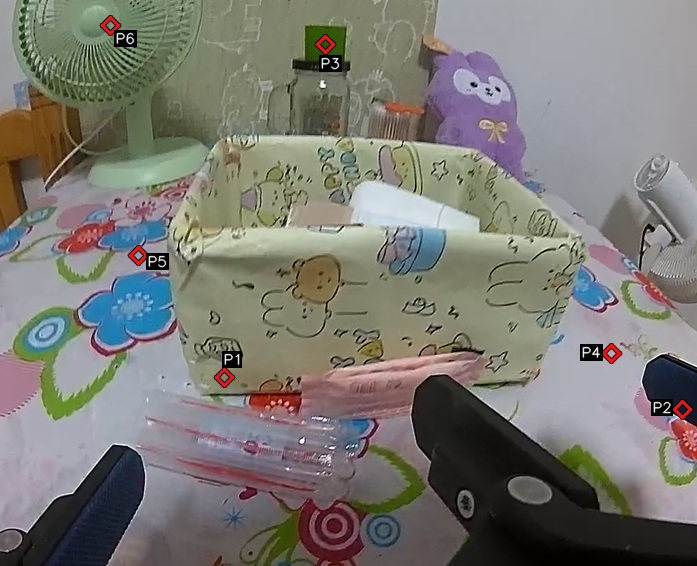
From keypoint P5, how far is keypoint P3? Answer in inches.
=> 13.1 inches.
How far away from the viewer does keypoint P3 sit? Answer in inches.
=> 18.5 inches.
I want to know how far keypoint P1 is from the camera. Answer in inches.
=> 8.2 inches.
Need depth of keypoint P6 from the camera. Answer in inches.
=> 12.9 inches.
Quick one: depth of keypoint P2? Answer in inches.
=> 4.6 inches.
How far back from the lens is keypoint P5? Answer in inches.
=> 13.2 inches.
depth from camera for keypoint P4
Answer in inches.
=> 10.9 inches.
